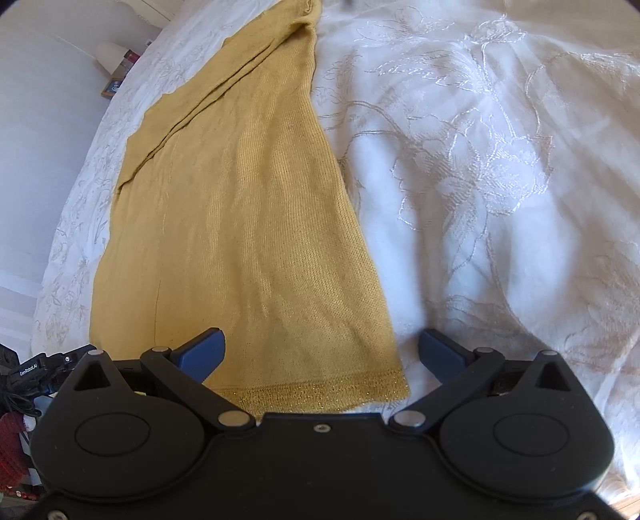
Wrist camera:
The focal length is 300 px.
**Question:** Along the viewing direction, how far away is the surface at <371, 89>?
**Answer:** 158 millimeters.

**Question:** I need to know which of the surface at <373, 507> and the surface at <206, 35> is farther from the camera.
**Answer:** The surface at <206, 35>.

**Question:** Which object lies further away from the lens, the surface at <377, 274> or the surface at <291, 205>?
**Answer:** The surface at <291, 205>.

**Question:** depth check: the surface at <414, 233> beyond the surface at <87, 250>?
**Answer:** No.

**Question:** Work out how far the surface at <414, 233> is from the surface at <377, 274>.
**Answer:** 27 millimeters.

